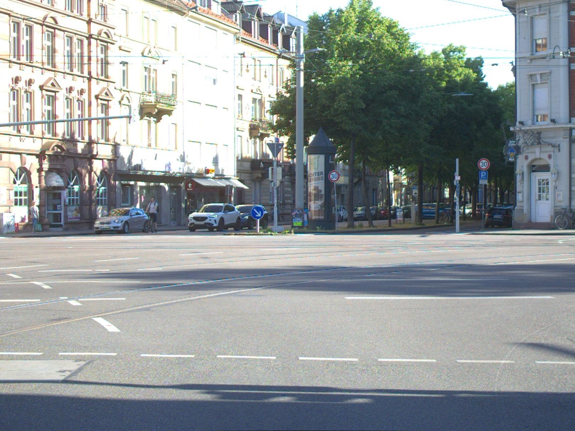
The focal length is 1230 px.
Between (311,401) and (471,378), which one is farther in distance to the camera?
(471,378)

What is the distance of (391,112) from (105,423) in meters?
61.6

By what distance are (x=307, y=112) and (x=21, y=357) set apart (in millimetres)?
51312

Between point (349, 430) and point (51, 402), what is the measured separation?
2.14 m

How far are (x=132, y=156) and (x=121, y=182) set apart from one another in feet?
7.00

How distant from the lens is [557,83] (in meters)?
58.3

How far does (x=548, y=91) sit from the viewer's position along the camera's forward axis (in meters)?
58.8

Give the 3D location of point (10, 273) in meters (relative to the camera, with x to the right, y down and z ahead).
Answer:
(-5.01, 1.04, 22.28)

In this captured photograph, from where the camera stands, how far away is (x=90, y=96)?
2848 inches

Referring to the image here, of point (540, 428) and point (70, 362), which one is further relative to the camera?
point (70, 362)

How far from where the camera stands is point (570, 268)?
76.5 feet

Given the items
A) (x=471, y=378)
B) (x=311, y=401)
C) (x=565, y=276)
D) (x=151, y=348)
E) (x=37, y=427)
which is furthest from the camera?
(x=565, y=276)

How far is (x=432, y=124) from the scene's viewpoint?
7622 centimetres

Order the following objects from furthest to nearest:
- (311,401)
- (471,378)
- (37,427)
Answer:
(471,378), (311,401), (37,427)

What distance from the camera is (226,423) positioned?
806 cm

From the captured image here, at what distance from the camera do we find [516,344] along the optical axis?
1221 centimetres

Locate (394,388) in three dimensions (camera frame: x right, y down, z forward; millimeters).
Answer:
(814, 1315, 9417)

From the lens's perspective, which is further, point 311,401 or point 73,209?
point 73,209

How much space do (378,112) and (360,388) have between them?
6269cm

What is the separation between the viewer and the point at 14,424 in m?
7.70

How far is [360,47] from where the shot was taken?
224 ft

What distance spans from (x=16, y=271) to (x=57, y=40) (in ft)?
156

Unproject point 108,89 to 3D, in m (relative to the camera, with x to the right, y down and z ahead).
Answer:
(-10.78, -7.52, 74.35)
